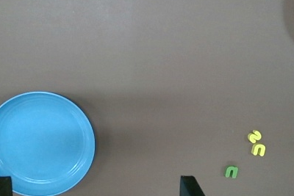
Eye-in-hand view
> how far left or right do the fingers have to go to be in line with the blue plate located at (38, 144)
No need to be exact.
The left-right offset of the blue plate located at (38, 144) with respect to the end effector is 13 centimetres to the left.
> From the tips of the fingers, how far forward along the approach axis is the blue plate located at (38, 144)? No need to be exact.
The along-axis distance from the fingertips to the blue plate located at (38, 144) works out to 36 centimetres.
